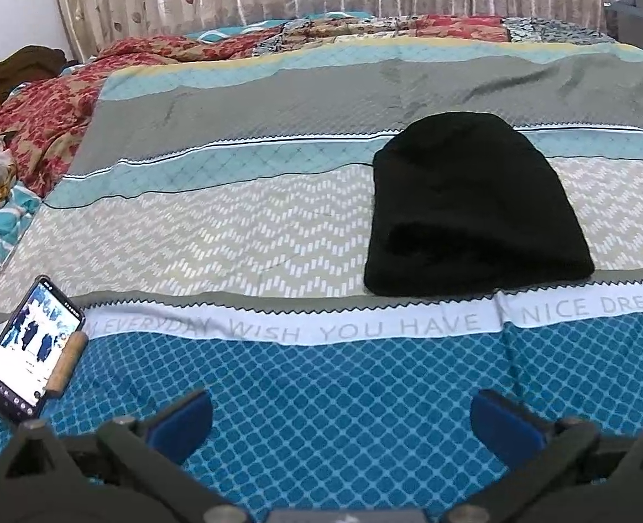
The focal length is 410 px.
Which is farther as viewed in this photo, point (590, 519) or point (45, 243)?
point (45, 243)

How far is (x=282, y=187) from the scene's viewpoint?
1.776 ft

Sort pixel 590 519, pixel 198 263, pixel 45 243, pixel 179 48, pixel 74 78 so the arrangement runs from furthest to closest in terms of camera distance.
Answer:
1. pixel 179 48
2. pixel 74 78
3. pixel 45 243
4. pixel 198 263
5. pixel 590 519

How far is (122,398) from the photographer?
0.300m

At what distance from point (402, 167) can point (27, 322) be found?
415 mm

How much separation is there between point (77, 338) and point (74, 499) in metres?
0.373

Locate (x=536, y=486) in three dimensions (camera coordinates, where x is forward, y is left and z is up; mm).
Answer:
(59, -39, -40)

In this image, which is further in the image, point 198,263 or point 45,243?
point 45,243

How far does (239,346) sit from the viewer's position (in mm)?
331

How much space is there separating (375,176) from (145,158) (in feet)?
1.471

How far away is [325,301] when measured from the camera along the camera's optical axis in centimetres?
36.2

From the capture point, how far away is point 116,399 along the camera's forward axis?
296mm

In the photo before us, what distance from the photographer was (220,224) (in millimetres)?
495

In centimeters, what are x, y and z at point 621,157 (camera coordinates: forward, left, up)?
(50.1, -45.6, 17.3)

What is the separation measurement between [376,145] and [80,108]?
67.6 cm

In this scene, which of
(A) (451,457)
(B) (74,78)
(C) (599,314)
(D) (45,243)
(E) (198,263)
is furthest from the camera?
(B) (74,78)

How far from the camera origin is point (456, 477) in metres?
0.209

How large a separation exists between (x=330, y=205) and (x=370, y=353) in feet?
0.765

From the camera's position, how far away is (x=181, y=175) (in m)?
0.627

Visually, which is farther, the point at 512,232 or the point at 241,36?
the point at 241,36

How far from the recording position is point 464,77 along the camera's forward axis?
0.635 meters

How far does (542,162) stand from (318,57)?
1.819 ft

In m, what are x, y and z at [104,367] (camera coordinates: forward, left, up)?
(0.326, 0.196, -0.090)
